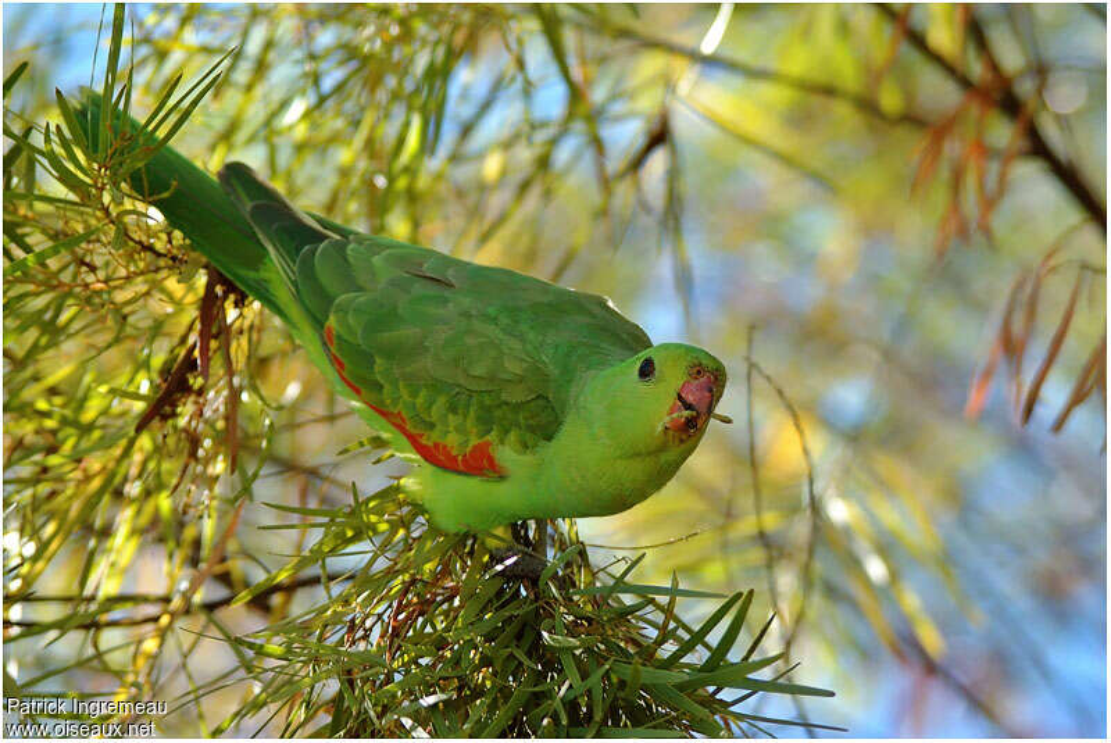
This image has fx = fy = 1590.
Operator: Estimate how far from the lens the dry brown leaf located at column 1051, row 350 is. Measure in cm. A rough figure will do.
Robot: 63cm.
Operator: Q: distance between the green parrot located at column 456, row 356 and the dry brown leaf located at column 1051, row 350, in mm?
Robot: 236mm.
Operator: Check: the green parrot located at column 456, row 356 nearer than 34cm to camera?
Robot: No.
